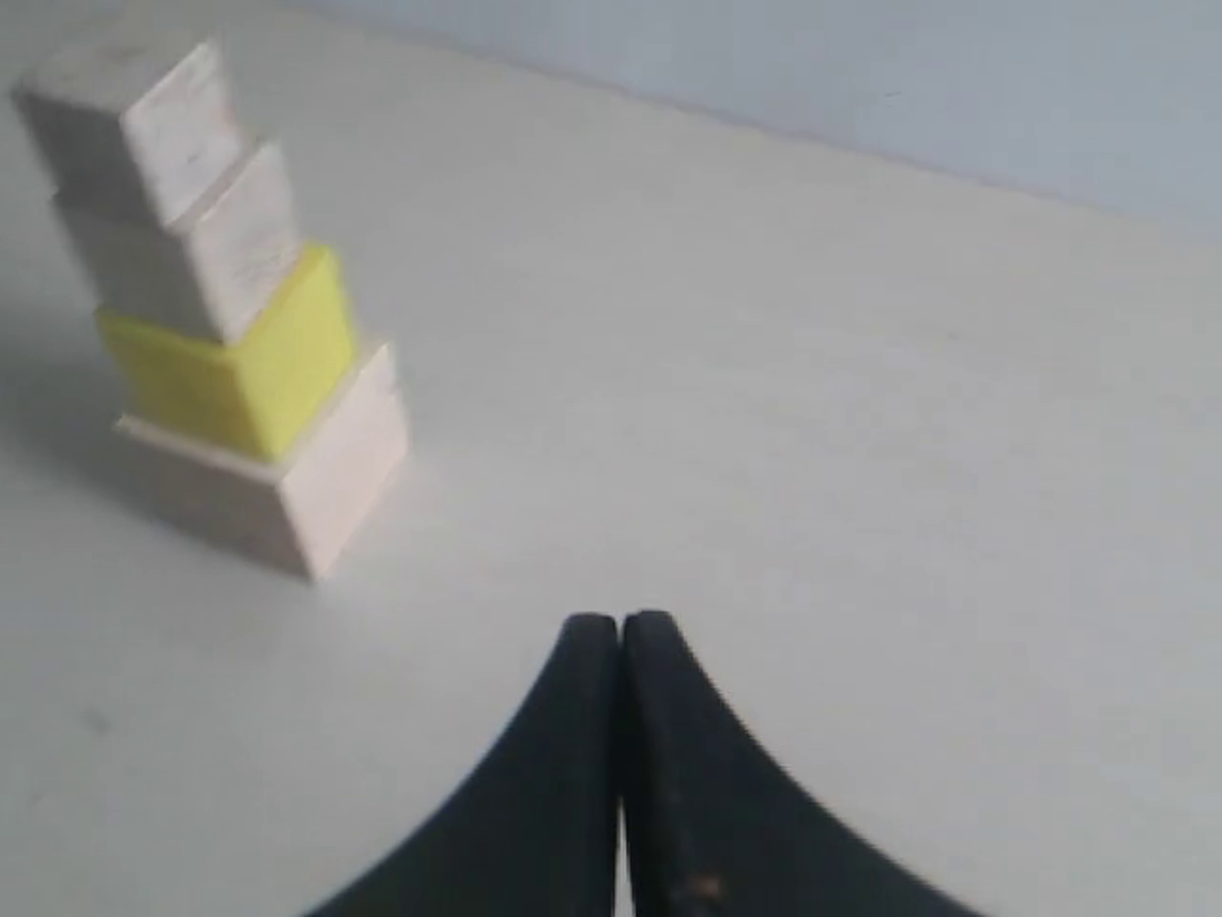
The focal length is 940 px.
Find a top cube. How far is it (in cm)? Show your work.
Location: (128, 115)
Edge pixels: (50, 167), (224, 80)
Apparent size = sqrt((224 - 50)^2 + (167 - 80)^2) = 195 px
Real size: about 5.8 cm
Depth = focal length * real size / apparent size = 940 * 5.8 / 195 = 28.0 cm
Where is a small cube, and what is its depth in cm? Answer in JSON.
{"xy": [287, 514], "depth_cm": 38.3}
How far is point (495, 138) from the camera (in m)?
0.624
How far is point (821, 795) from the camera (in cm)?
37.4
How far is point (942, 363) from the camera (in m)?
0.514
